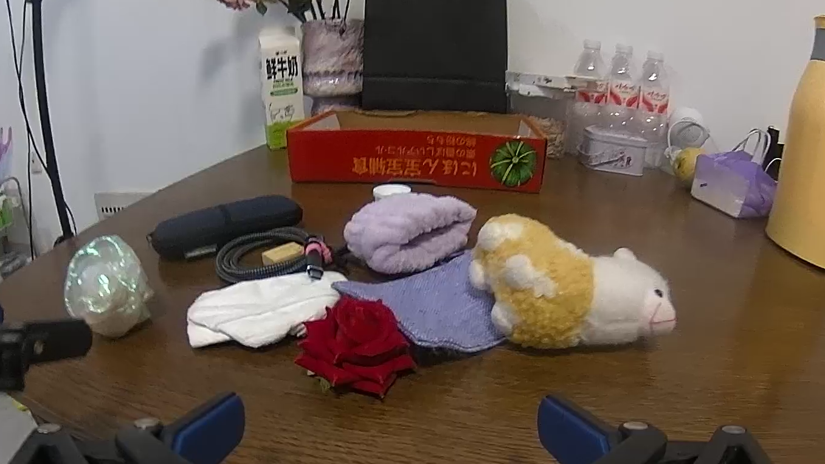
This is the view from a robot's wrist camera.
1. To slide the plush sheep away from the centre of the photo, which side of it should I push, right or left?
left
2. Is a left pan the correct fix for the white cloth at (255,313) being off-centre?
yes
3. If I poke the plush sheep on its right side, will it slide toward the centre of the photo?
yes
